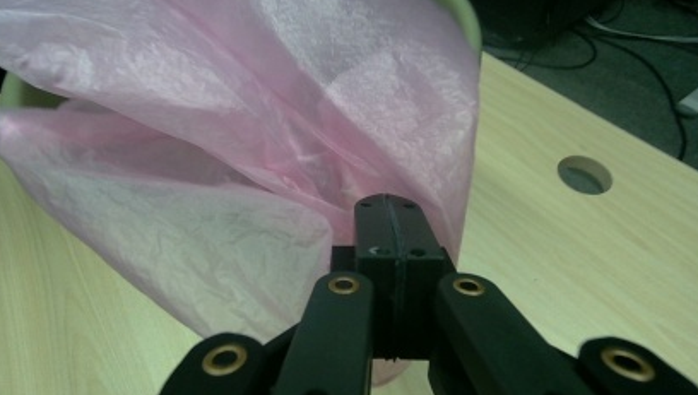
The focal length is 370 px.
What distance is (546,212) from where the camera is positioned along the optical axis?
340mm

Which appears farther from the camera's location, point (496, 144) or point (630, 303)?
point (496, 144)

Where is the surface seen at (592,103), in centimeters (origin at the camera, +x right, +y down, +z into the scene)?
(92.8, -35.8, 141.1)

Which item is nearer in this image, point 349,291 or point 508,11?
point 349,291

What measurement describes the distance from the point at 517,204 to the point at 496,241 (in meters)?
0.048

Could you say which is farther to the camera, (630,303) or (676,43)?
(676,43)

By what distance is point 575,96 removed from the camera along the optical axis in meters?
1.437

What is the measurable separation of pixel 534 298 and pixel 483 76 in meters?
0.284

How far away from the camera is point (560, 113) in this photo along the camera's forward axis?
415 millimetres

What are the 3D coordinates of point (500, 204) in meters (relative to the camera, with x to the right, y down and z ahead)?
(0.142, 0.006, 0.348)

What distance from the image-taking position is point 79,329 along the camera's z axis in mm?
297

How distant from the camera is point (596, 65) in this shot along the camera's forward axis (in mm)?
1540

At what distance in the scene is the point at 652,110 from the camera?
4.487 ft

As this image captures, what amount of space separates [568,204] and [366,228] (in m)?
0.322

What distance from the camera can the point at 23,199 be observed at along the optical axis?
37.9 centimetres

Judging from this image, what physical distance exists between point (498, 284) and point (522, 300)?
2.1cm

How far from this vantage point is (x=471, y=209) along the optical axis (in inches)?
13.63

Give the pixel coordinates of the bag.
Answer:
[242, 146]
